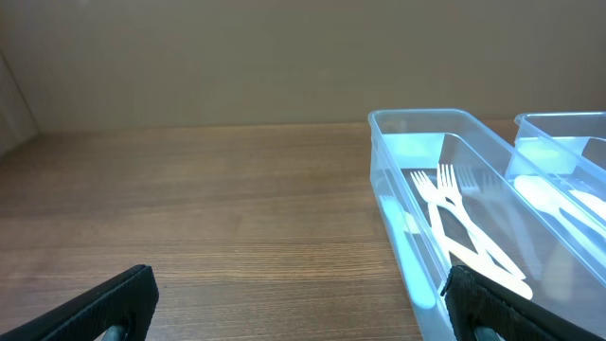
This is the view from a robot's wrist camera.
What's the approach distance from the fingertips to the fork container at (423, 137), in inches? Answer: 12.9
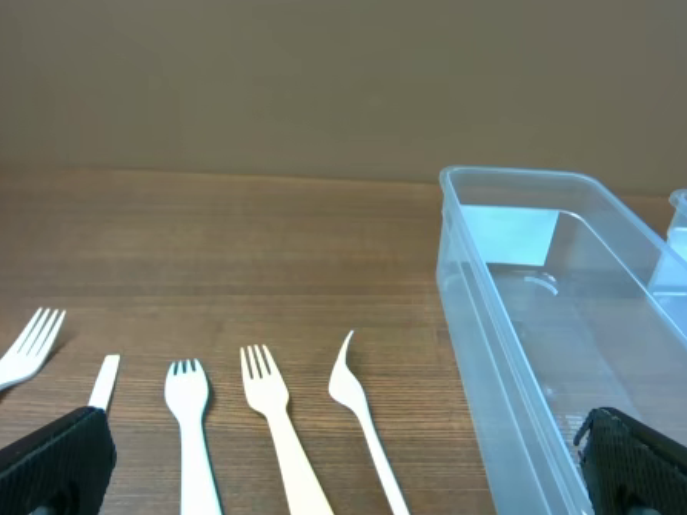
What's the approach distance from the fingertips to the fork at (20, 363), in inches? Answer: 7.7
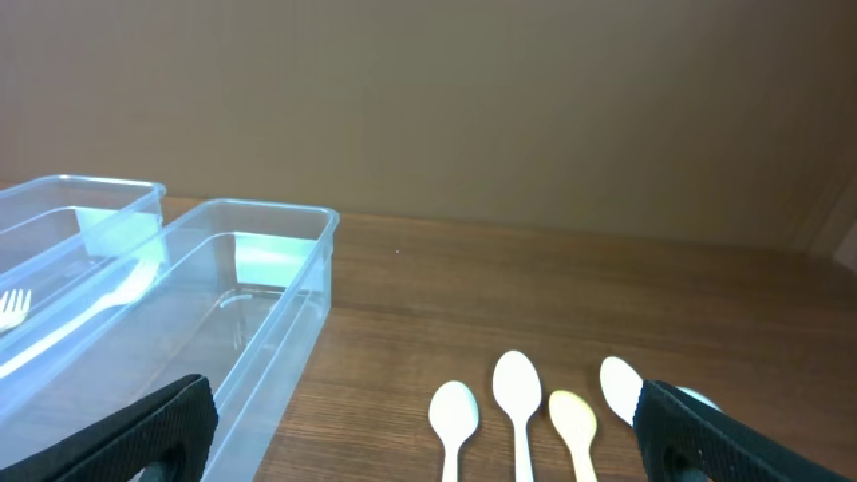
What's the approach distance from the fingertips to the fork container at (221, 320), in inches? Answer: 10.2
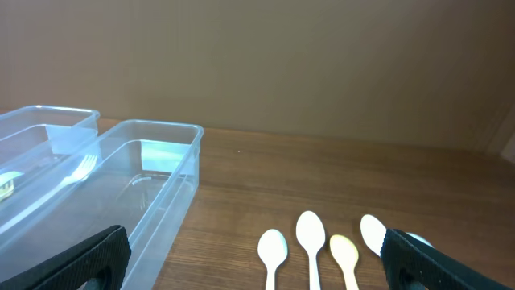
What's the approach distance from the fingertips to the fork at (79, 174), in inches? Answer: 8.4
